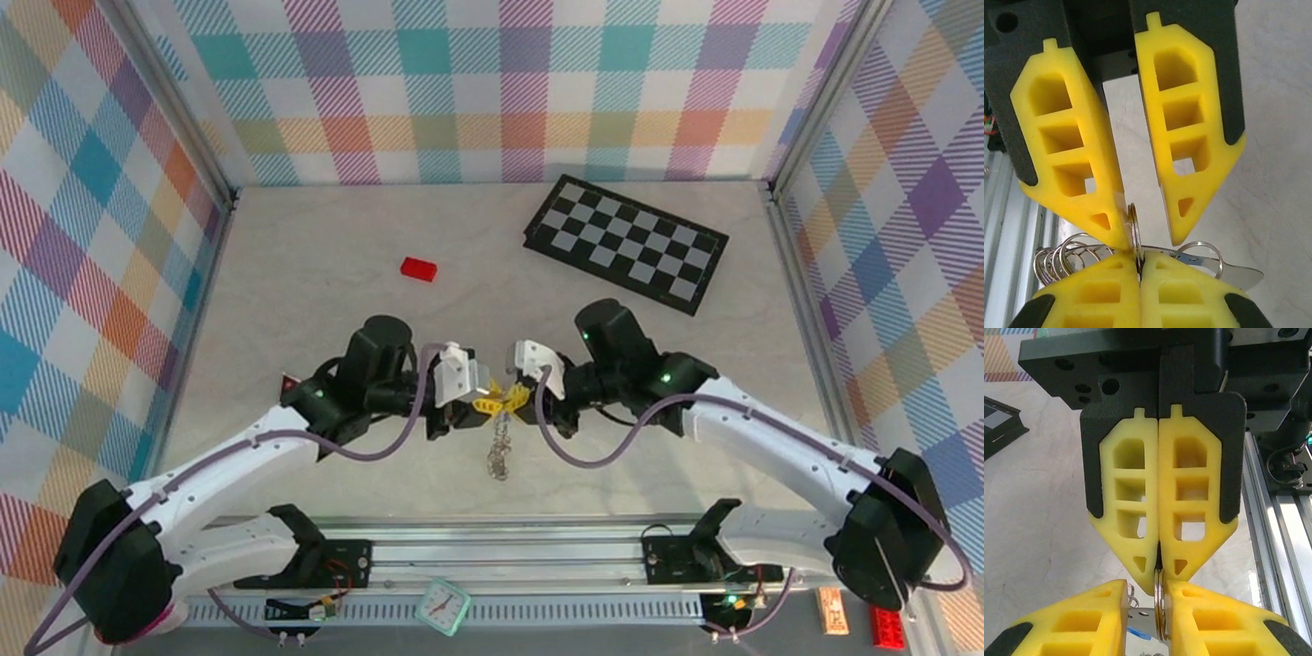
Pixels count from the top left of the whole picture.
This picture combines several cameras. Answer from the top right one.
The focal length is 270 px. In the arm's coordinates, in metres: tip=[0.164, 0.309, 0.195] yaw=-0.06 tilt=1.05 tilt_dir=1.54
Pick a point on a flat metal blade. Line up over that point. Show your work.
Flat metal blade: at (1243, 273)
Going straight down, the gripper lands at: (1148, 315)
Gap right in the image ~ 0.091 m
Gap up in the image ~ 0.034 m
Image right, in the arm's axes = (cos(yaw), sin(yaw)) = (cos(-0.06), sin(-0.06)) = (0.998, -0.060)
Image up, in the arm's axes = (-sin(yaw), cos(yaw)) = (0.060, 0.998)
Move = gap right * image right + gap up * image up = 0.091 * (0.998, -0.060) + 0.034 * (0.060, 0.998) = (0.093, 0.028) m
Target = tip + move = (0.164, 0.309) + (0.093, 0.028) = (0.257, 0.337) m
Length of the move = sqrt(0.093**2 + 0.028**2) = 0.097 m
Lined up to begin with (within 0.02 m)? 0.097 >= 0.02, so no
